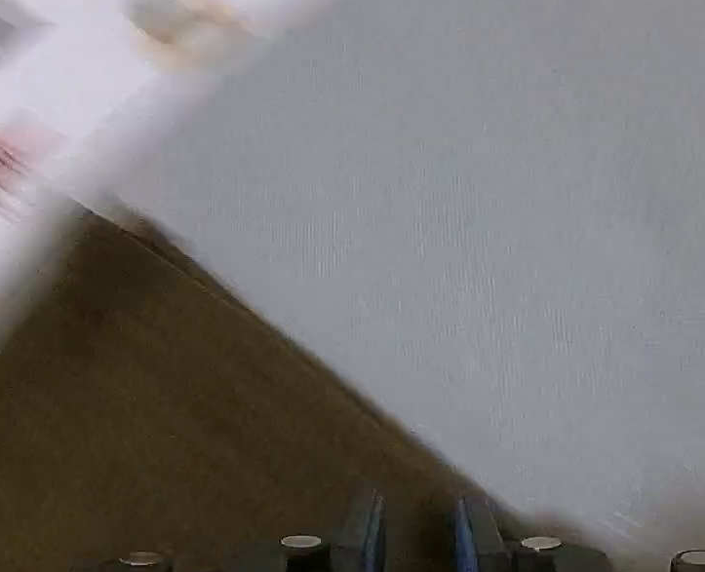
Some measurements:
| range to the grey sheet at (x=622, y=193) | 24.2 cm |
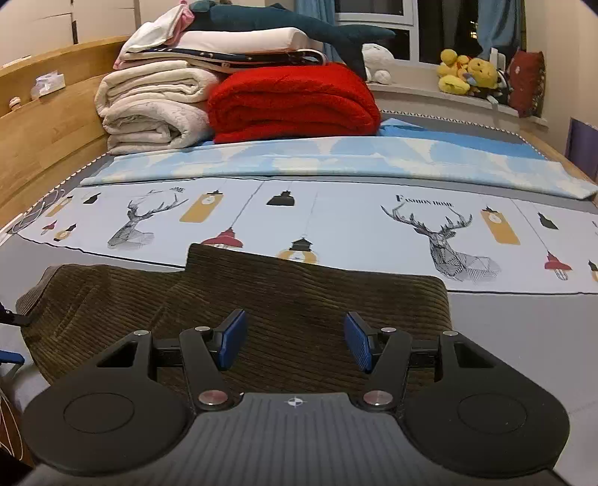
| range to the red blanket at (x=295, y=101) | 79.3 cm |
